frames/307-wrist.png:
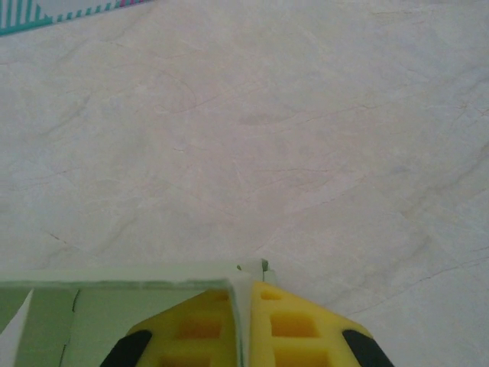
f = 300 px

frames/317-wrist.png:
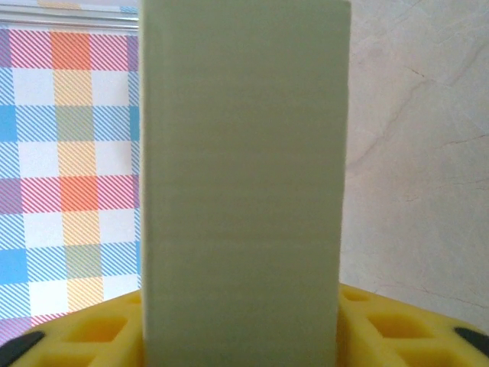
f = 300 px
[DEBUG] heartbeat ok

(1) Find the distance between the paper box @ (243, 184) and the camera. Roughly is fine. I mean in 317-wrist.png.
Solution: I'd estimate 6 cm.
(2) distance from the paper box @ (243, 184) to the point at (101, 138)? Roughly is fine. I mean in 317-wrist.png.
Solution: I'd say 77 cm.
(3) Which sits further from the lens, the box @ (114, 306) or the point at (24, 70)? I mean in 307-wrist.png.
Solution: It's the point at (24, 70).
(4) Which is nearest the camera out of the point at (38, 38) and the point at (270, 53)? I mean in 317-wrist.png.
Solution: Should be the point at (270, 53).
